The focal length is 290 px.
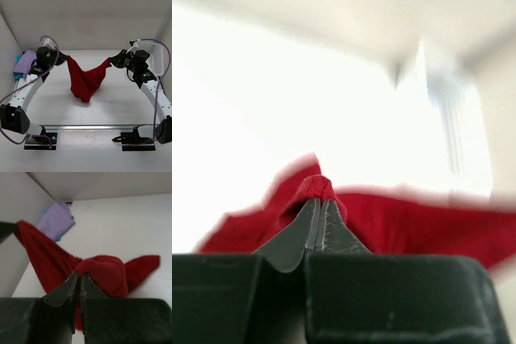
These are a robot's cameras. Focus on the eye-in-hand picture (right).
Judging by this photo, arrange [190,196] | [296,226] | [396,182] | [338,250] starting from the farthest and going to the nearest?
[396,182], [190,196], [296,226], [338,250]

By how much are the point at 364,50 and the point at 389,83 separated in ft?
0.343

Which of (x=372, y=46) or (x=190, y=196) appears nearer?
(x=190, y=196)

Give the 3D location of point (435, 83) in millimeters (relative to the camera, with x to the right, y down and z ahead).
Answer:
(257, -249, 832)

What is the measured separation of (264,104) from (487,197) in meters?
0.591

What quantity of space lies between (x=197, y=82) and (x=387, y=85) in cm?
45.2

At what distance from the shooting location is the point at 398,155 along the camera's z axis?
685mm

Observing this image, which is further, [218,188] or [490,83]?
[490,83]

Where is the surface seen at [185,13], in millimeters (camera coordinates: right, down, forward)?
(-238, -238, 427)

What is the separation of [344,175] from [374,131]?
148mm

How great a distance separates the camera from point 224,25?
0.466 m

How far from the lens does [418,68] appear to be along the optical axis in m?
0.699

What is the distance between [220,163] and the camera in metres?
0.407

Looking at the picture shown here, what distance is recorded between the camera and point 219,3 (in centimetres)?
46.2

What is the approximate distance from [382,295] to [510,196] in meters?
0.809

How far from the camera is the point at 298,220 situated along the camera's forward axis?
0.110 metres

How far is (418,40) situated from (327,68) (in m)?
0.249

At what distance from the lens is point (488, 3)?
0.630m

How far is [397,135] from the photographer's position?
69.9 centimetres

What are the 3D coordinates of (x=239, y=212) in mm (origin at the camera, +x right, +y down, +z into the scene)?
(-148, 57, 407)

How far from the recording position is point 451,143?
2.690 feet

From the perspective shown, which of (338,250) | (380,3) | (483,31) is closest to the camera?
(338,250)

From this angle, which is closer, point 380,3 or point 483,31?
point 380,3
